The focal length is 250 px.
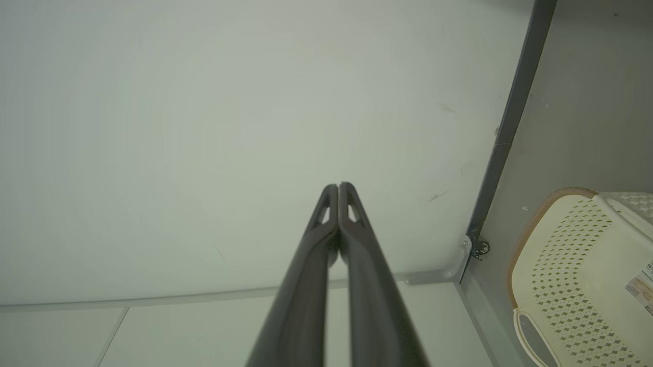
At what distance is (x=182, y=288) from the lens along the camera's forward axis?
0.865 m

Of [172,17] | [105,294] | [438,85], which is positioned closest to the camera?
[172,17]

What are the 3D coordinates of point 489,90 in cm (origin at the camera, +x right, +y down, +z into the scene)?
(36.2, -20.1, 55.3)

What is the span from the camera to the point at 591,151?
43.8 centimetres

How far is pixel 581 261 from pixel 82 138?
1045 mm

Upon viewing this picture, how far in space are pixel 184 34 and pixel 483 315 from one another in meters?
1.056

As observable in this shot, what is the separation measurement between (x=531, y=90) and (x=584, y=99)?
0.404ft

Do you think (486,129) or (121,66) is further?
(486,129)

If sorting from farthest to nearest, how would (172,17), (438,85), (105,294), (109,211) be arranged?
(105,294) → (109,211) → (438,85) → (172,17)

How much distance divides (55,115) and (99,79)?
0.147 metres

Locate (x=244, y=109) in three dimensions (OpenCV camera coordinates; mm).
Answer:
(-171, -153, 532)

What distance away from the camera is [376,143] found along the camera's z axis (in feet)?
1.987

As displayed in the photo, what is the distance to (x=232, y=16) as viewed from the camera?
0.433 metres

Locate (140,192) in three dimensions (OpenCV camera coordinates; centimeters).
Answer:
(-47.1, 2.8, 63.1)

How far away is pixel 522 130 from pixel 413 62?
1.081 ft

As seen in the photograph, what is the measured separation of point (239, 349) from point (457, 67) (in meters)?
0.932

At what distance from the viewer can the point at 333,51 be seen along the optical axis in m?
0.481

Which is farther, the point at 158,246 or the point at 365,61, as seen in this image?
the point at 158,246

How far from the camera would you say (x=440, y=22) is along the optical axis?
0.466 m

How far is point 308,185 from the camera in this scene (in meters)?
0.663

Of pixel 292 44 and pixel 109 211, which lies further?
pixel 109 211

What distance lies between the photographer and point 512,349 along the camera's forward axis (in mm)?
687

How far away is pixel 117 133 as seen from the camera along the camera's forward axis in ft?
1.768
